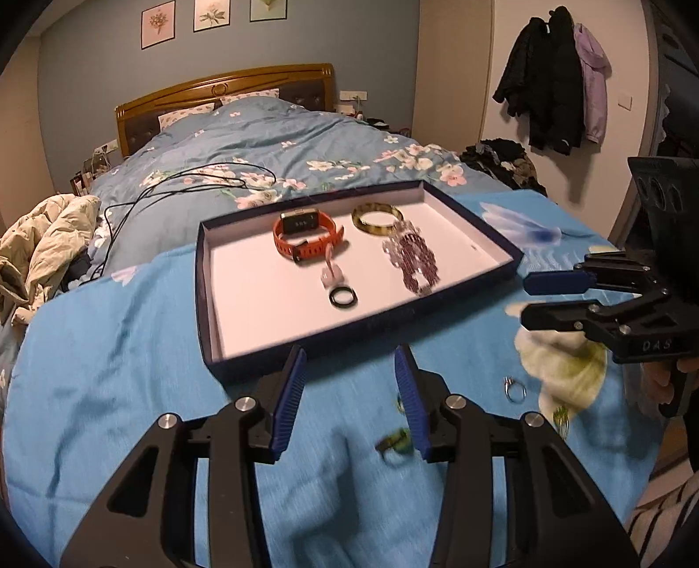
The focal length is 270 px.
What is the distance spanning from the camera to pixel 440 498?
0.112m

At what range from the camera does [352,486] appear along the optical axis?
121 mm

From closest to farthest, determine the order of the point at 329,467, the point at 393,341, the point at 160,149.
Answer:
1. the point at 329,467
2. the point at 393,341
3. the point at 160,149

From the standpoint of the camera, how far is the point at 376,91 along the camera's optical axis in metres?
2.025

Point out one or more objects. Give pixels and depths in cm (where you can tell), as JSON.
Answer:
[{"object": "yellow-brown bangle", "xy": [377, 219]}, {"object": "pale pendant", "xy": [329, 272], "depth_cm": 23.8}, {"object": "beige jacket", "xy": [45, 235]}, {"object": "purple bead bracelet", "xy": [414, 261]}, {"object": "orange watch", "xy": [304, 241], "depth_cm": 25.3}, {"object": "dark blue tray", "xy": [207, 305]}]

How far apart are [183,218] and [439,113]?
234.2cm

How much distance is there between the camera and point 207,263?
0.245 metres

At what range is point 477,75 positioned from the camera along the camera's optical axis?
4.623ft

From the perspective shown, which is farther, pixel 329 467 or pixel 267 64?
pixel 267 64

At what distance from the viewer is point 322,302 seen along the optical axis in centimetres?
22.5

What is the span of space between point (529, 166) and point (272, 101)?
1.786 metres

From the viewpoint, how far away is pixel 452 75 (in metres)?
1.625

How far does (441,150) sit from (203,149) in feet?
2.830

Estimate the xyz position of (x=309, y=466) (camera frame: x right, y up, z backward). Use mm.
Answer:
(-23, -105, -129)

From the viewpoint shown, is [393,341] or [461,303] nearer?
[393,341]

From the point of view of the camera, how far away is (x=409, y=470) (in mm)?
128

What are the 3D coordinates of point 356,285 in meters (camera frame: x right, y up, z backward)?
(0.006, -0.001, -0.241)

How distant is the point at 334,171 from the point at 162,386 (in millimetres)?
750
